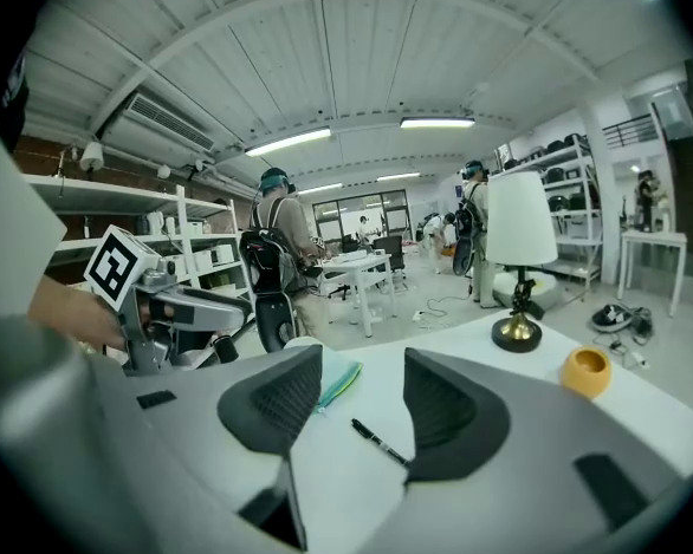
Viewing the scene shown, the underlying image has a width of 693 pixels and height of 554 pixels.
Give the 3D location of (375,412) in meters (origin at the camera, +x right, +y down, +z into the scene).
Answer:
(0.048, 0.245, 0.279)

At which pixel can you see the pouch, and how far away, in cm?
(332, 382), 34.4 cm

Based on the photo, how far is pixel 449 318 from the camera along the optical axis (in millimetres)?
1809

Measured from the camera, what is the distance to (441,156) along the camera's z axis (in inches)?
144.10

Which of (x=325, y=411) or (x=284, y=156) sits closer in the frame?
(x=325, y=411)

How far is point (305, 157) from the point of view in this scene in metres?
3.204

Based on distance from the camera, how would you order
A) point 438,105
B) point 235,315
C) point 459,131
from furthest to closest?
point 459,131 > point 438,105 > point 235,315

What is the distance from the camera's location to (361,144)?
2.981 metres

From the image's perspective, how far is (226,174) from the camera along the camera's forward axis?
3.034 m

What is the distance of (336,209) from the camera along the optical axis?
4.392 m

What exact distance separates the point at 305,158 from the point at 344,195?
1.384m

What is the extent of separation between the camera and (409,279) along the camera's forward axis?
351.8 centimetres

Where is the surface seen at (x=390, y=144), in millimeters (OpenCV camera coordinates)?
(879, -2713, 3049)

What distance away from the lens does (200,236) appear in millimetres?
1800

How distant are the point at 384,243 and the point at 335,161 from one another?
2.412m

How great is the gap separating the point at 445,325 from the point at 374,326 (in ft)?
2.601

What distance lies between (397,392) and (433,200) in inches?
201.61
